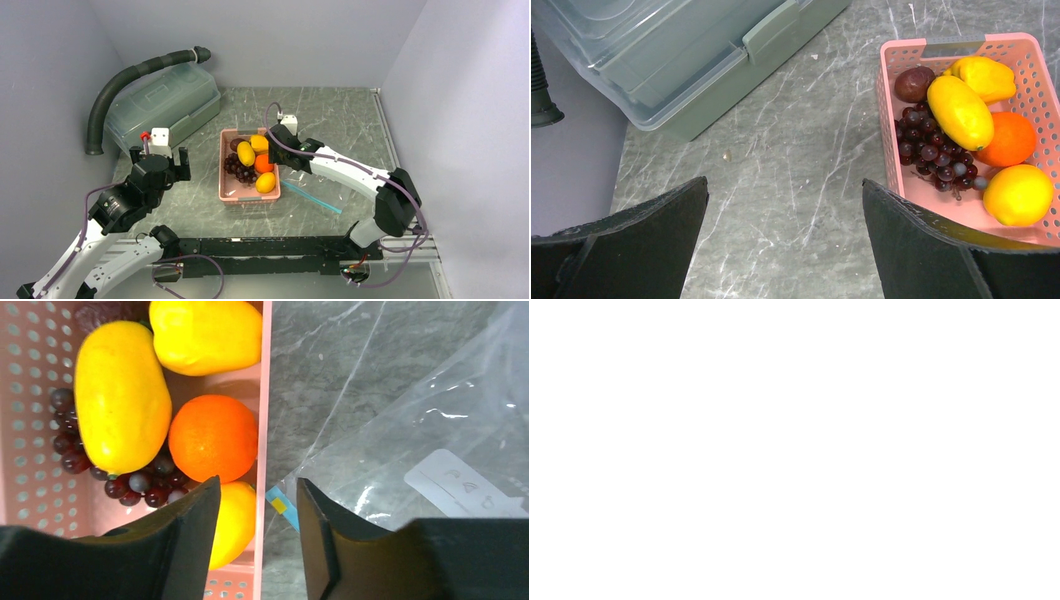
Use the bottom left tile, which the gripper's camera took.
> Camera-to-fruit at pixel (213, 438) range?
206 millimeters
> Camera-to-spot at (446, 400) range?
250 millimeters
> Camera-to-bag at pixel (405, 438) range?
258 millimeters
